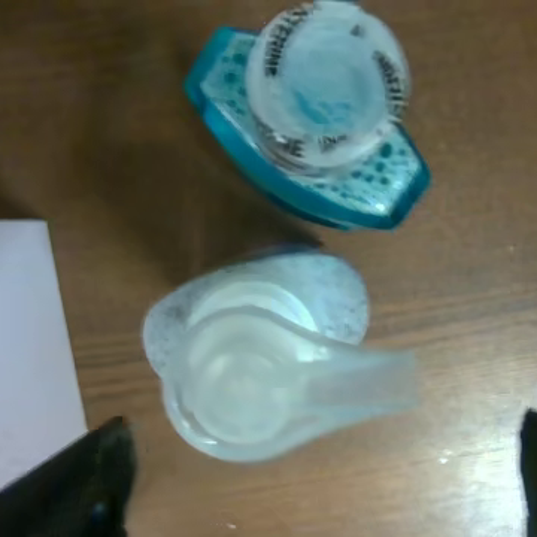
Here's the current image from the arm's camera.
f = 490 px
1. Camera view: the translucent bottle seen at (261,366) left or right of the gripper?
left
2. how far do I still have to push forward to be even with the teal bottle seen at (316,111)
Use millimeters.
24 mm
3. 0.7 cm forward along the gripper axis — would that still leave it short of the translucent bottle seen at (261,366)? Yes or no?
yes
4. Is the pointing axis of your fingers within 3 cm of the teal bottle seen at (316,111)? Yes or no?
no
